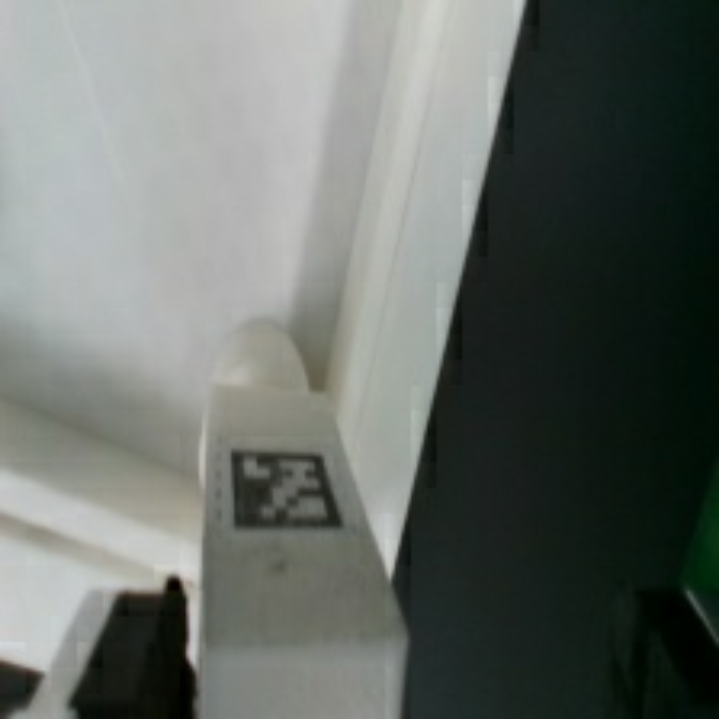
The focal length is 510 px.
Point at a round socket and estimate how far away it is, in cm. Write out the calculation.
Pixel: (274, 348)
Edges: (223, 351), (300, 355)
Span in pixels = sqrt((300 - 223)^2 + (355 - 351)^2) = 77 px
Physical span: about 2.4 cm
Depth = focal length * physical span / span in pixels = 510 * 2.4 / 77 = 15.9 cm
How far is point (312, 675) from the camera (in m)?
0.084
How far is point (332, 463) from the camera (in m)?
0.121
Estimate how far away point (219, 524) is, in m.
0.098
